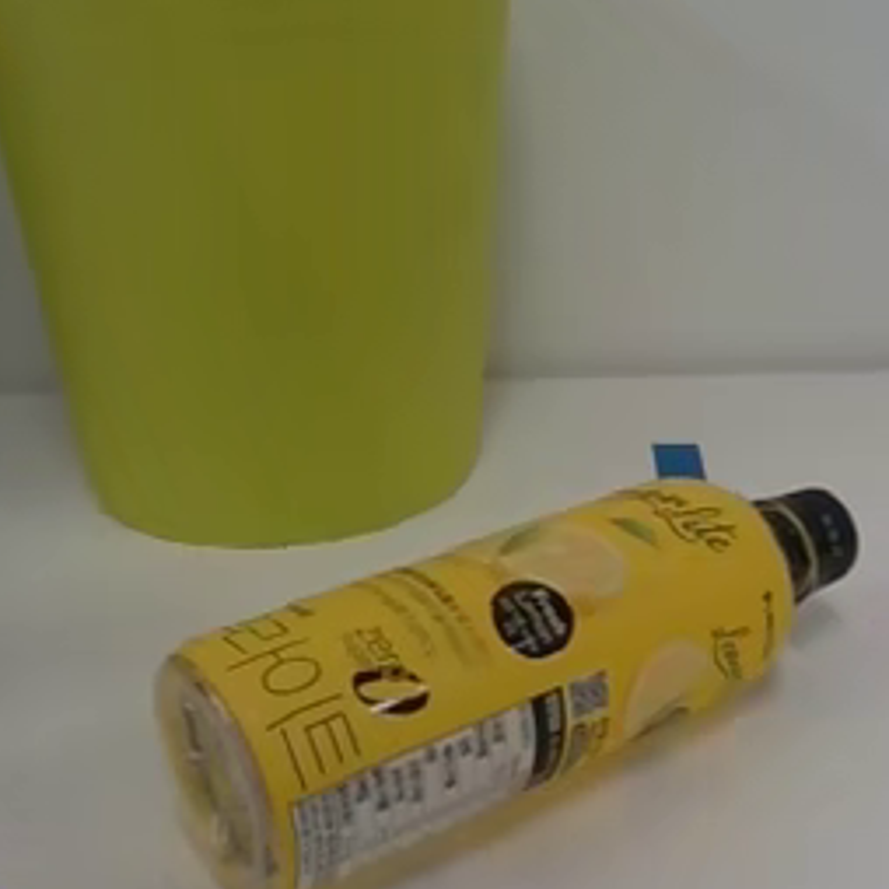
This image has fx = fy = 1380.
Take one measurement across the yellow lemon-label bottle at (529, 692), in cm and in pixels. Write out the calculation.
Physical span ≈ 6.2 cm
Edge pixels: (475, 545), (563, 781)
Span in the image = √((563 − 475)² + (781 − 545)²) = 252 px
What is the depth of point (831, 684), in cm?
40.2
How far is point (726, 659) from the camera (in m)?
0.36
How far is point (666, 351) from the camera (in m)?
0.65
